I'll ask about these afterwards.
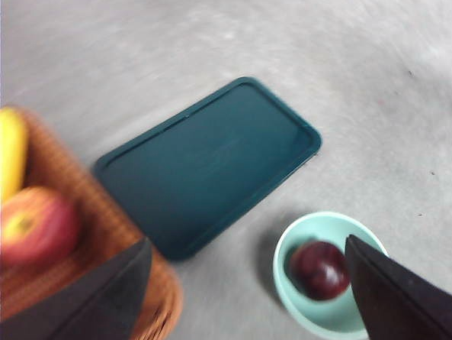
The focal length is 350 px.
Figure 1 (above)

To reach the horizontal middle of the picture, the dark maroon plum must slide left.
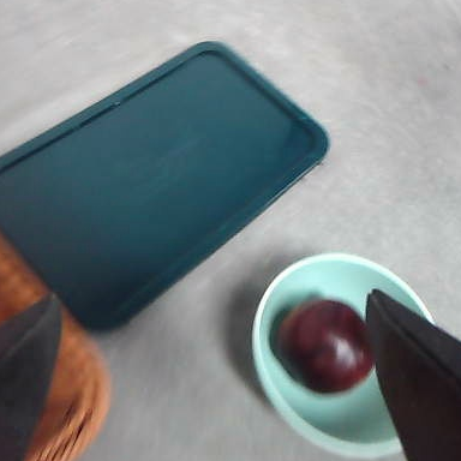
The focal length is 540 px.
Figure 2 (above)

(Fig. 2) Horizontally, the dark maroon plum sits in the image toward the right.
